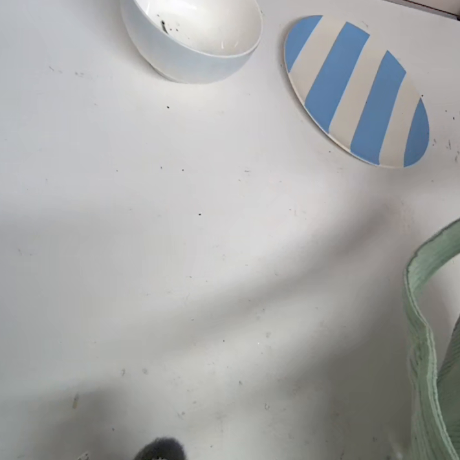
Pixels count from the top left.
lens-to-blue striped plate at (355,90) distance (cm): 50.3
